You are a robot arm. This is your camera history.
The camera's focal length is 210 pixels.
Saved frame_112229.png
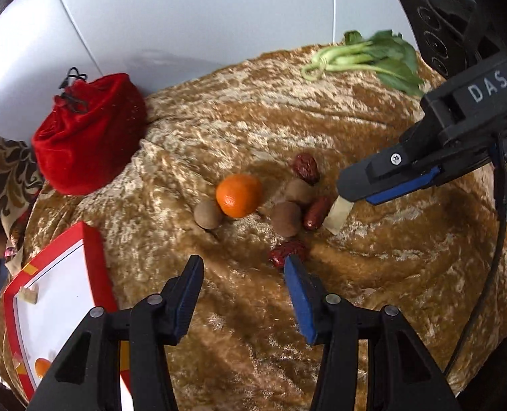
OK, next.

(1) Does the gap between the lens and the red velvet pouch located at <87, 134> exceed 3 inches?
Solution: Yes
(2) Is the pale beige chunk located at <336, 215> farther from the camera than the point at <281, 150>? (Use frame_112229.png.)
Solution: No
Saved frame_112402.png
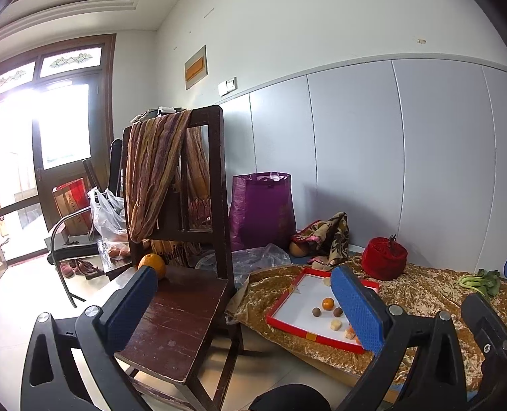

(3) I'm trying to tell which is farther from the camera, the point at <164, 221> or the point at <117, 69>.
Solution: The point at <117, 69> sits farther back.
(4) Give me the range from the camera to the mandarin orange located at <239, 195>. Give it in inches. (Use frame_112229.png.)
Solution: About 5.8 inches.
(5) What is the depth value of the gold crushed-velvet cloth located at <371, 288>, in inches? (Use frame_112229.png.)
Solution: Looks like 4.8 inches.
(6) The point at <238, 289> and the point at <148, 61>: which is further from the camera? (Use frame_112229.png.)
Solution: I'd go with the point at <148, 61>.
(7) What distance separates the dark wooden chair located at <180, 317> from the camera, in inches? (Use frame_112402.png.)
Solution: Roughly 15.3 inches.
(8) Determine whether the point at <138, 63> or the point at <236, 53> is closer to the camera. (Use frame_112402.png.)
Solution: The point at <236, 53>, it seems.
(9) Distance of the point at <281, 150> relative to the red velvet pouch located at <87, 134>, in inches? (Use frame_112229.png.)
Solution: 7.7 inches or so.
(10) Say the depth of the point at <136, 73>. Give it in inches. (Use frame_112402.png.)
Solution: The depth is 71.6 inches.
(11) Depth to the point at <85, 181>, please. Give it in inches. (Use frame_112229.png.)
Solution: About 6.8 inches from the camera.
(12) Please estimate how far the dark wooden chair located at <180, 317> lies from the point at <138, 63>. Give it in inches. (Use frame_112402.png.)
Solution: I'd say 108.3 inches.
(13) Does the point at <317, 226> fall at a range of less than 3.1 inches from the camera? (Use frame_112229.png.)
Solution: No
